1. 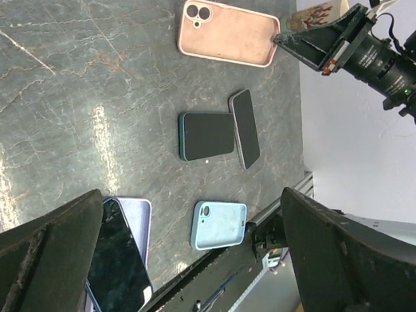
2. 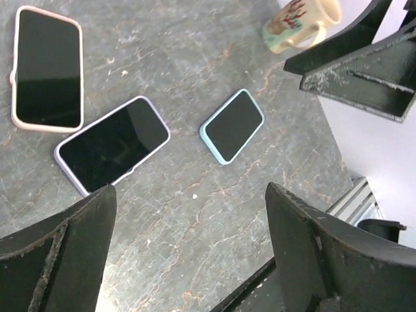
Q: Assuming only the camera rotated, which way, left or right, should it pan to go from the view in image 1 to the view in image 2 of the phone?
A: Right.
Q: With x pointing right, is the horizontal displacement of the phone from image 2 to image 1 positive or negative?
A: Positive.
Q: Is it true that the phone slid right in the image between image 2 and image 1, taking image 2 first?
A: Yes.
